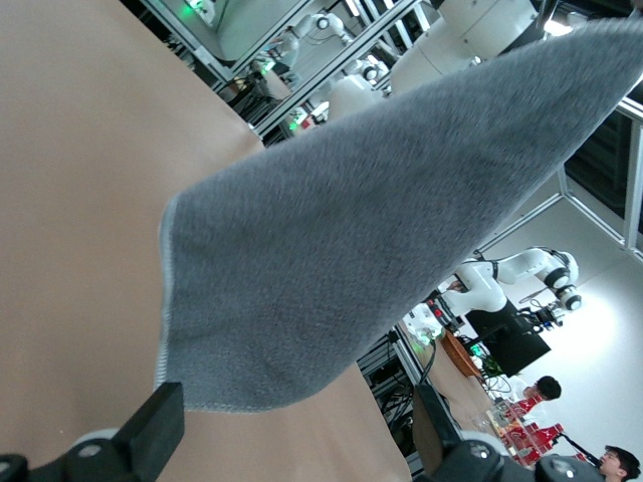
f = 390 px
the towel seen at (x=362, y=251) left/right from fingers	27 mm right
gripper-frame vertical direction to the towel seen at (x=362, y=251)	up
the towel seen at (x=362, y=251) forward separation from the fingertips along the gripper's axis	17 mm
